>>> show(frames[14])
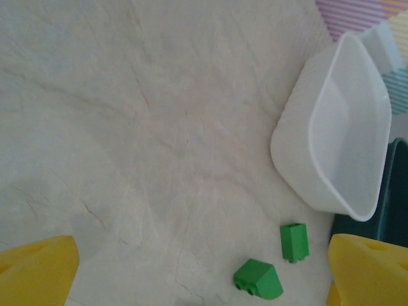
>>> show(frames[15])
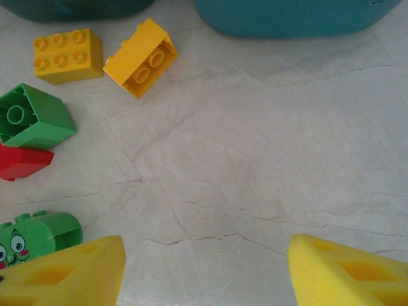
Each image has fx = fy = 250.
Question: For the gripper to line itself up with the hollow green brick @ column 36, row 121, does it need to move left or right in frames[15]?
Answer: left

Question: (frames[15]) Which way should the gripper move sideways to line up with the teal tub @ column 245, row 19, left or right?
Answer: right

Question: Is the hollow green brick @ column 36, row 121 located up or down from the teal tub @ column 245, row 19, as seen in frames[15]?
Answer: down

